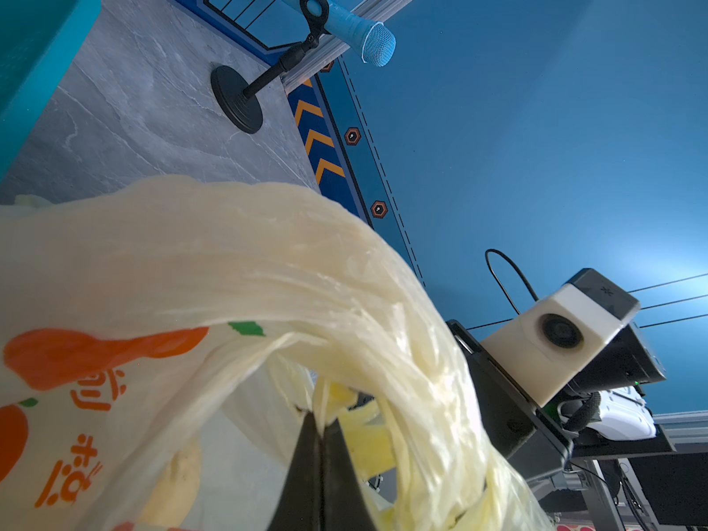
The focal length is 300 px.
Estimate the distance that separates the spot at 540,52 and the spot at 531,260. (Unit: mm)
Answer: Close to 418mm.
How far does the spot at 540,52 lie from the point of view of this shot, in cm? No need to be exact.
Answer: Its depth is about 67cm.
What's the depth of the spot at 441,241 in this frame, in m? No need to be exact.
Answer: The camera is 0.80m from the spot at 441,241.
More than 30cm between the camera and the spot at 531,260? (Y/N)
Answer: Y.
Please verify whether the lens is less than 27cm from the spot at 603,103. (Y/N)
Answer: N.
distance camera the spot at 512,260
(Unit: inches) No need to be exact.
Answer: About 30in from the camera.
